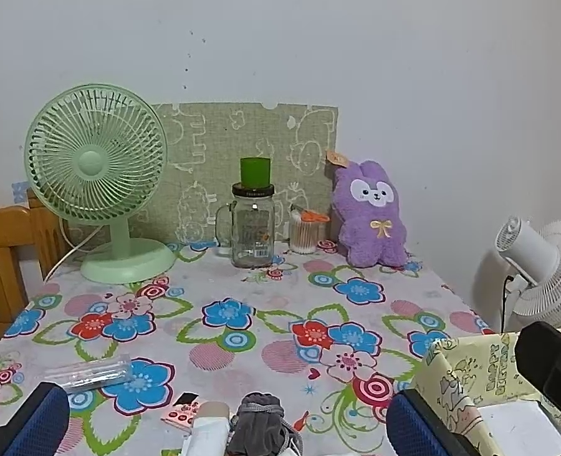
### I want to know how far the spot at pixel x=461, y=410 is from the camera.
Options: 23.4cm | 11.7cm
23.4cm

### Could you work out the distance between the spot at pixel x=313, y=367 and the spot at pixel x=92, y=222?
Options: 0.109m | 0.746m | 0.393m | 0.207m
0.393m

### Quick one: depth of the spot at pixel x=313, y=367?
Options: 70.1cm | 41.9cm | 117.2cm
41.9cm

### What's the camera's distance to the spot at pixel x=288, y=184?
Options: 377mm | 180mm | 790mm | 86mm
790mm

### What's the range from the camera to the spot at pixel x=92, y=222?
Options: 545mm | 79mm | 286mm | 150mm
545mm

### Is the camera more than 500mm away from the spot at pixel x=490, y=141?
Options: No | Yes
Yes

